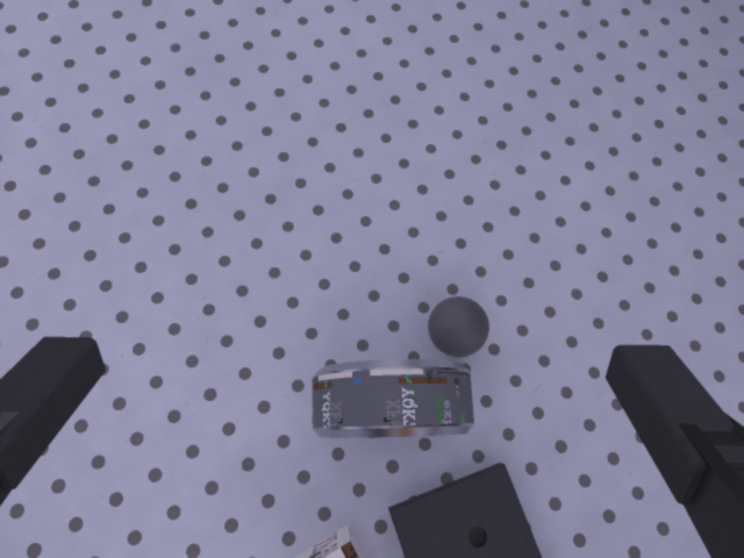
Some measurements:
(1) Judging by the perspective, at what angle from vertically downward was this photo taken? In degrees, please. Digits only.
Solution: 17
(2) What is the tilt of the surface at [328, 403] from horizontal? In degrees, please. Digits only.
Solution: 53
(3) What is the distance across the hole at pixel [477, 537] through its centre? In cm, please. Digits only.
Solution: 1.1
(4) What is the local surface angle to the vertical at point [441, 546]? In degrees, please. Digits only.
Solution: 90
